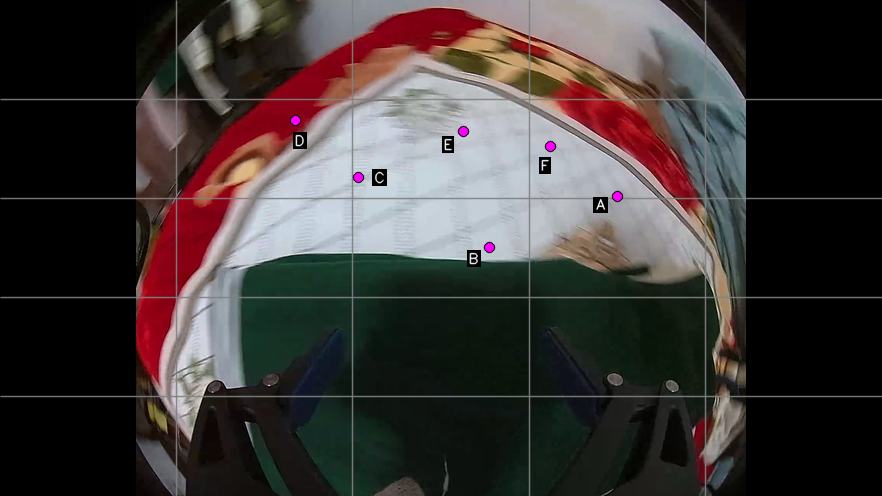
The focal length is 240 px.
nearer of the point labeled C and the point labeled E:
The point labeled C
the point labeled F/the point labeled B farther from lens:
The point labeled F
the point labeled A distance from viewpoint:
28.9 centimetres
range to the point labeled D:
29.8 centimetres
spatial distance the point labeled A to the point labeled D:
53.7 centimetres
